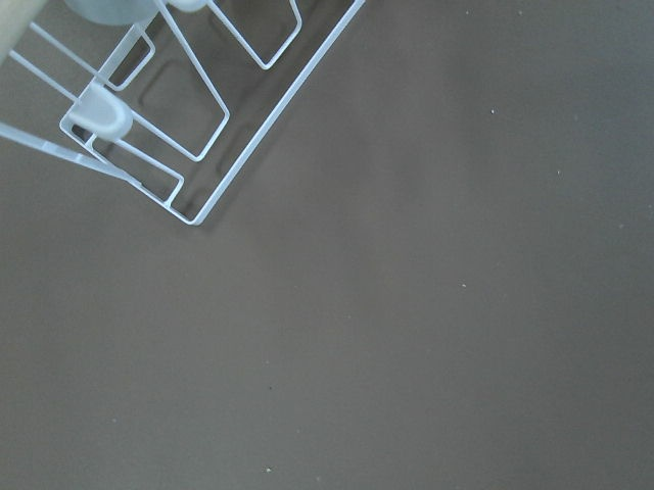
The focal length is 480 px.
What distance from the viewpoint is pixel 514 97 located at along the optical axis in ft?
1.160

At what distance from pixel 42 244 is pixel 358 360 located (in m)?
0.264

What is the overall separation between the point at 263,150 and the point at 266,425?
209 mm

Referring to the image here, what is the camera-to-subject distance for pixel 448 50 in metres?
0.358

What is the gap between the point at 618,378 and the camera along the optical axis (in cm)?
34.5

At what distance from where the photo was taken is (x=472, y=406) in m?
0.351

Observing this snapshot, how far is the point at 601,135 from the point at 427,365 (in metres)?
0.213

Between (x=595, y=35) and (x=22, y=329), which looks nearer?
(x=595, y=35)

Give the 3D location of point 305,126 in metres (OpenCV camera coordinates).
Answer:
(-0.017, -0.093, 0.363)

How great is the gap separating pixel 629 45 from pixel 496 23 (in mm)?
99

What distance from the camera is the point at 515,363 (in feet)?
1.147

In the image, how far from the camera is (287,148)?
364 mm

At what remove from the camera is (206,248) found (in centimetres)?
36.6

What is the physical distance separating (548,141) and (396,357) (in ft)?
0.643

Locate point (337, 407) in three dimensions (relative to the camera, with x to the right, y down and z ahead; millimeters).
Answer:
(8, 120, 357)

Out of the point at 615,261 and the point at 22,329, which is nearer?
the point at 615,261

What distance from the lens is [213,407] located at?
363 mm

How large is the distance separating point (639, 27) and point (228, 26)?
1.003 ft

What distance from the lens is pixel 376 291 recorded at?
0.357 meters

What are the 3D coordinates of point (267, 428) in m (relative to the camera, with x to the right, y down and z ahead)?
(-0.046, 0.137, 0.360)
